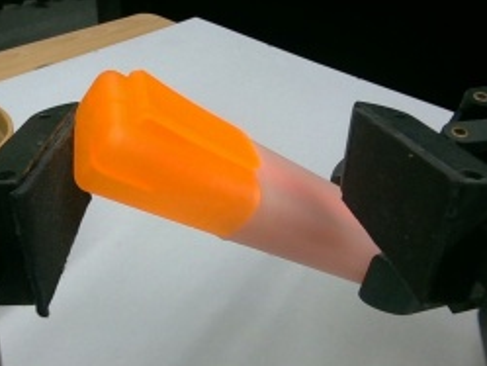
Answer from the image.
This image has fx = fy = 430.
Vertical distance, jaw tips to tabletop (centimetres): 14
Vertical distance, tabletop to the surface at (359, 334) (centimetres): 0
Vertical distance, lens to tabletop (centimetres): 21
